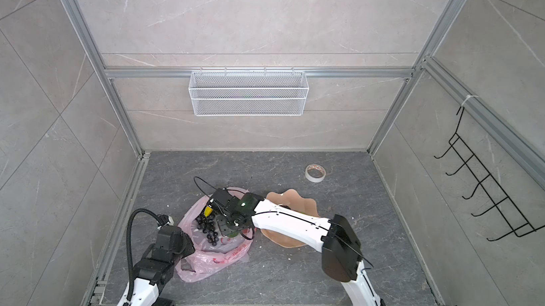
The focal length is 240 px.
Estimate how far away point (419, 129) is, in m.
0.953
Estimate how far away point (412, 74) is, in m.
0.932
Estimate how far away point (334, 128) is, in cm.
116.9
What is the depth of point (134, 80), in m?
0.972
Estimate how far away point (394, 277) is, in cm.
84.7
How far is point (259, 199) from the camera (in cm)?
62.3
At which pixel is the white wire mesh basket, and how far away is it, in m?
(211, 98), 0.894 m
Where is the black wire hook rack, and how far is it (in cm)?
(466, 155), 75.1 cm
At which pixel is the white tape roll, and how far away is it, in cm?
(308, 177), 110.8 cm
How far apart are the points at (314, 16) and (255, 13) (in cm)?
19.1
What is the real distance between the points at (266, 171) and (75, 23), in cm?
88.1
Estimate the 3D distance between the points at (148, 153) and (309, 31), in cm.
91.1
